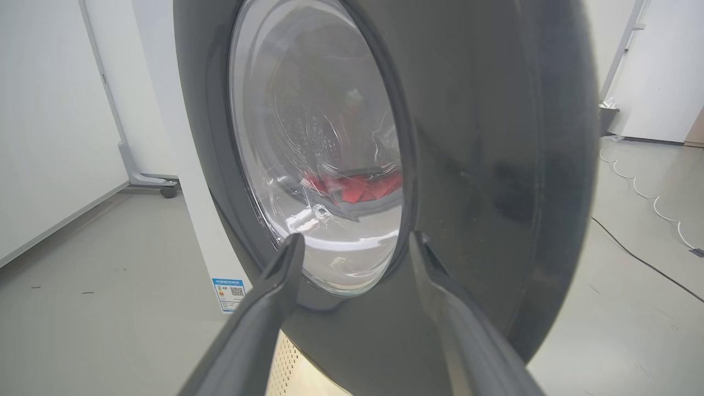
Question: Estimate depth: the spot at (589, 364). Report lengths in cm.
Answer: Roughly 52.8cm.

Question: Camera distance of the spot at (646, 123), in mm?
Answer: Roughly 2084mm.

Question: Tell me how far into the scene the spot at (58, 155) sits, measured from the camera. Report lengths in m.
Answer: Roughly 0.662m.

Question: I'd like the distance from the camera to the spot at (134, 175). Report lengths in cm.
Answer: Roughly 88.2cm.

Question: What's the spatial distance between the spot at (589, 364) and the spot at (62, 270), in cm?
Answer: Roughly 124.9cm.

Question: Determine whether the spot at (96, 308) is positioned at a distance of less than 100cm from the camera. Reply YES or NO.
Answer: YES.

